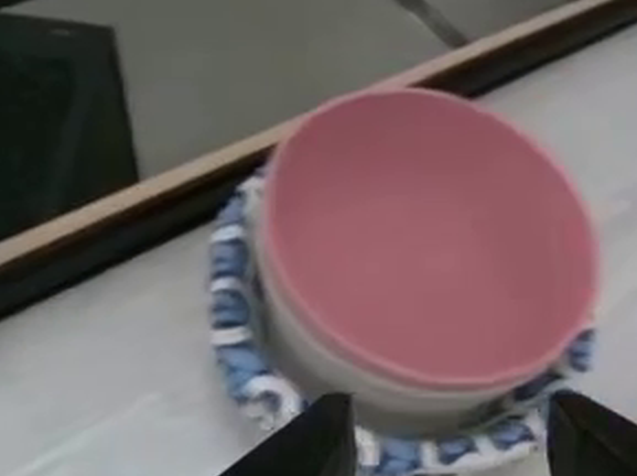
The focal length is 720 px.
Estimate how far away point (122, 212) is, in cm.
38.3
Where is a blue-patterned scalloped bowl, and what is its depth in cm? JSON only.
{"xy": [406, 463], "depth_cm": 29.1}
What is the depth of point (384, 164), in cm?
33.2
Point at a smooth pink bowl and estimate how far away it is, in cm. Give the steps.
Pixel: (426, 219)
Opposite edges: (263, 240), (594, 240)
Apparent size = 594 - 263 = 331 px
Real size: about 14.5 cm
Distance from the camera = focal length * real size / apparent size = 720 * 14.5 / 331 = 31.5 cm
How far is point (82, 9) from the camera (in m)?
1.524
